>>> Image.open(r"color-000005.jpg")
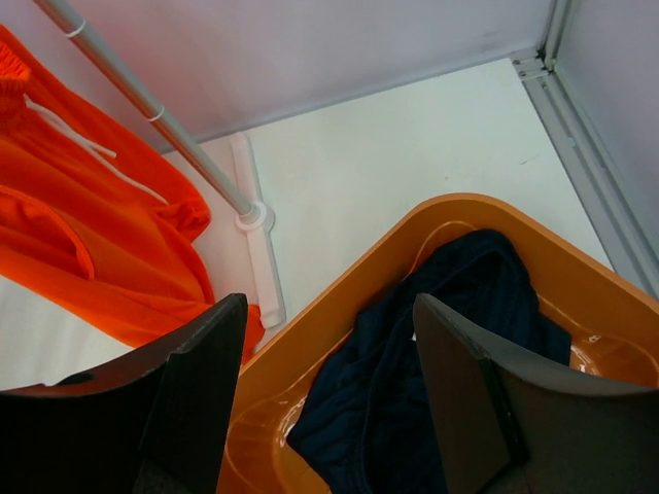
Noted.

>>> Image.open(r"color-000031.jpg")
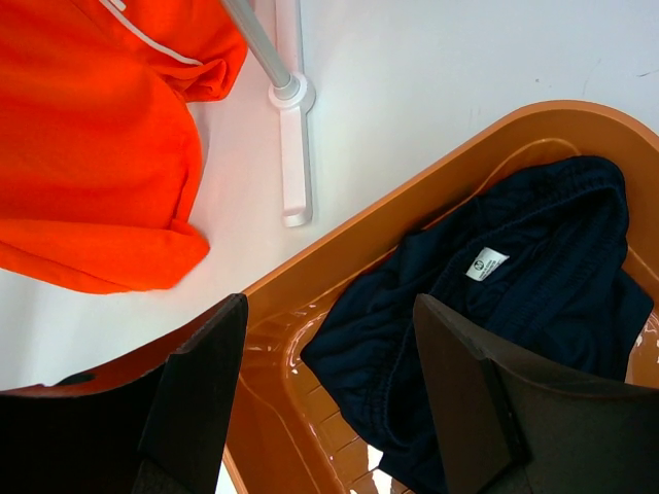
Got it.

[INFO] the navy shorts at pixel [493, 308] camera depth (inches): 13.9
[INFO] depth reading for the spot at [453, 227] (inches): 14.2
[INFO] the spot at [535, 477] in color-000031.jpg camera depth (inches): 2.6
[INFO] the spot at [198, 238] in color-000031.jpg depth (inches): 20.0
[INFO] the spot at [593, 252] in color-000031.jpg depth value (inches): 13.2
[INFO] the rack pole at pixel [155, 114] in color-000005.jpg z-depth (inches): 16.7
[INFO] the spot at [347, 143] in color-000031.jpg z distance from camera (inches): 20.1
